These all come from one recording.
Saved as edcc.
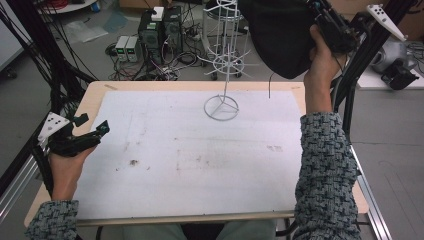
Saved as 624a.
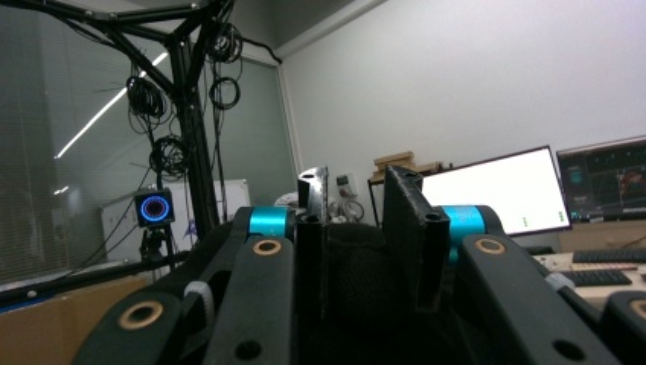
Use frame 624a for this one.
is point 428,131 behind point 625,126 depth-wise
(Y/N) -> Y
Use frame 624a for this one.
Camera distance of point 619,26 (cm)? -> 224 centimetres
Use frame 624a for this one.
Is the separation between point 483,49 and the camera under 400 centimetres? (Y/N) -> Y
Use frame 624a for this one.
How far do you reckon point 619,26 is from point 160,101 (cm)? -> 291 centimetres
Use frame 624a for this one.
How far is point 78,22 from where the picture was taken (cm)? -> 128 centimetres
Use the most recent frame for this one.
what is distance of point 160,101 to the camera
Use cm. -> 142 centimetres
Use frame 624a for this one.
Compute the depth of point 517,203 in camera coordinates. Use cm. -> 144 centimetres
